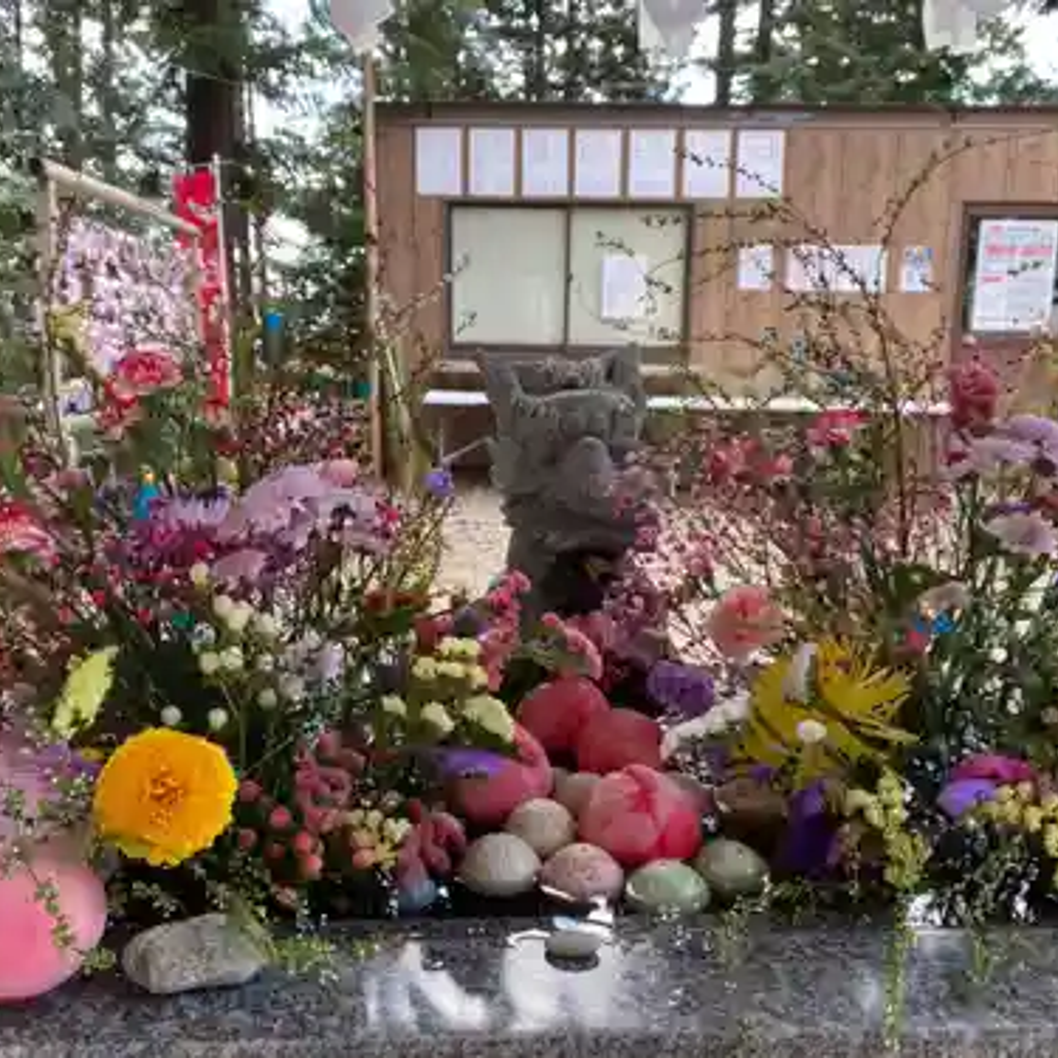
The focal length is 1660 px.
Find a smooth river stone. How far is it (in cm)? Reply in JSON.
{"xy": [193, 955], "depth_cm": 101.8}
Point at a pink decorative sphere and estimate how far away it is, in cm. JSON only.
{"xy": [15, 923], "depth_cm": 99.4}
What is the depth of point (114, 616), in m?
1.086
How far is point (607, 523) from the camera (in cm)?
141.0
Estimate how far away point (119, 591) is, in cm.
108.9
